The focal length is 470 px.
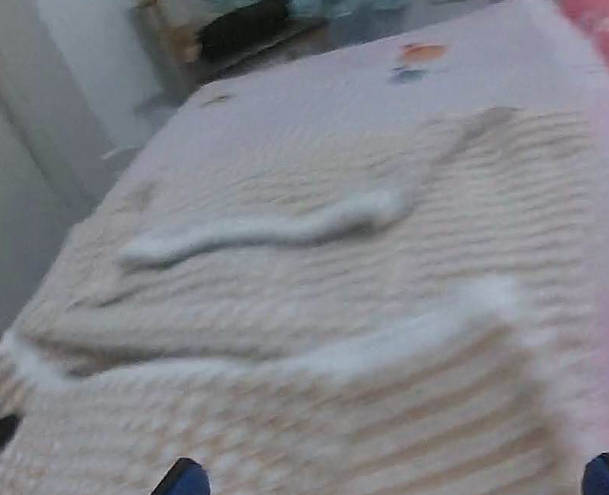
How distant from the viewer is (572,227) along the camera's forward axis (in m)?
0.20

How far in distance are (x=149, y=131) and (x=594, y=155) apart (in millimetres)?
1795

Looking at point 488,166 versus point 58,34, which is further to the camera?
point 58,34

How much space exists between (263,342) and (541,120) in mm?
215

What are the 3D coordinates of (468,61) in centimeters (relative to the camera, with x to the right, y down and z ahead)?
(16.7, -21.2, 47.1)

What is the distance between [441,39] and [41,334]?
55.5 cm

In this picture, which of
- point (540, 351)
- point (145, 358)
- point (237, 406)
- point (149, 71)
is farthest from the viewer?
point (149, 71)

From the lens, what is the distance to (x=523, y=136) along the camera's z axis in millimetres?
265

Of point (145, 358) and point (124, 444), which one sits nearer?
point (124, 444)

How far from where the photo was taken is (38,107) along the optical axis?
146.2 centimetres

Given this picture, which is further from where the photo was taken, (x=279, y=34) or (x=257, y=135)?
(x=279, y=34)

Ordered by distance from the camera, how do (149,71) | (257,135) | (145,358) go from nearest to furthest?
(145,358)
(257,135)
(149,71)

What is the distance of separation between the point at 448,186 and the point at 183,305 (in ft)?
0.53

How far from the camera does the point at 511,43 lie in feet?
1.51

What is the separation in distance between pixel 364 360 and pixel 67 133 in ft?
5.57

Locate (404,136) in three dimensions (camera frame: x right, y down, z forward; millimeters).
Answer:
(63, -74, 303)

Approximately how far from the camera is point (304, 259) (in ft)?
0.85

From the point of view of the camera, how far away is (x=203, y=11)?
1.70 metres

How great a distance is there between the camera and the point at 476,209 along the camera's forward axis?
0.24 m

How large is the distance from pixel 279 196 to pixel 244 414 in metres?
0.15

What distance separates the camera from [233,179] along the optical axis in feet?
1.14

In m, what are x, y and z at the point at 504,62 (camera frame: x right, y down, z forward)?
(0.193, -0.199, 0.430)

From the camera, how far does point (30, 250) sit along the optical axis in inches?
54.87
